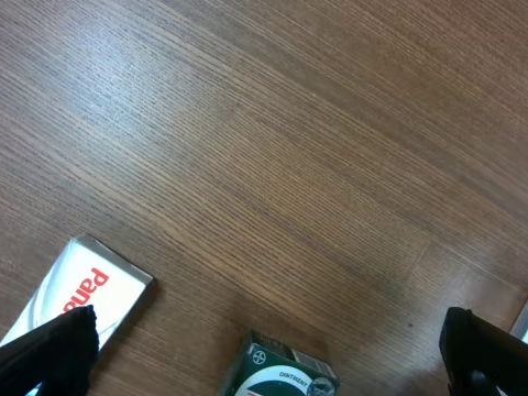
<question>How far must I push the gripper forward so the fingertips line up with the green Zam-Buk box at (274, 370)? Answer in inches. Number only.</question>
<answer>3</answer>
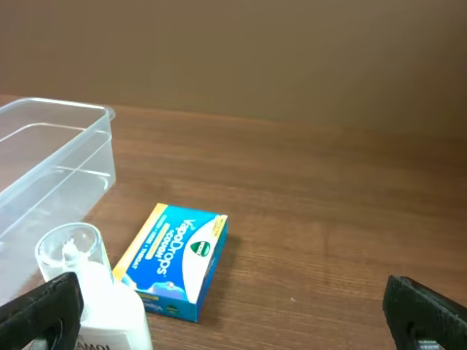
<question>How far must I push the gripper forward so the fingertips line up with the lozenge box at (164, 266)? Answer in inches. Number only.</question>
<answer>6</answer>
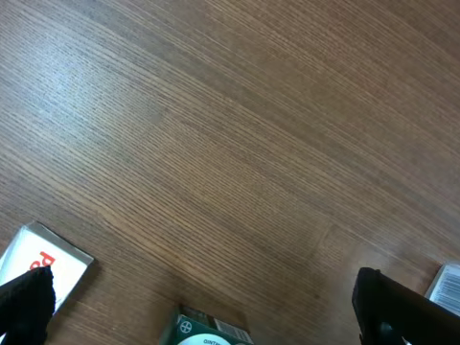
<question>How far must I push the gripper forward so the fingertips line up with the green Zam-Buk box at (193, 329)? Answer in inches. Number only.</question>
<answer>3</answer>
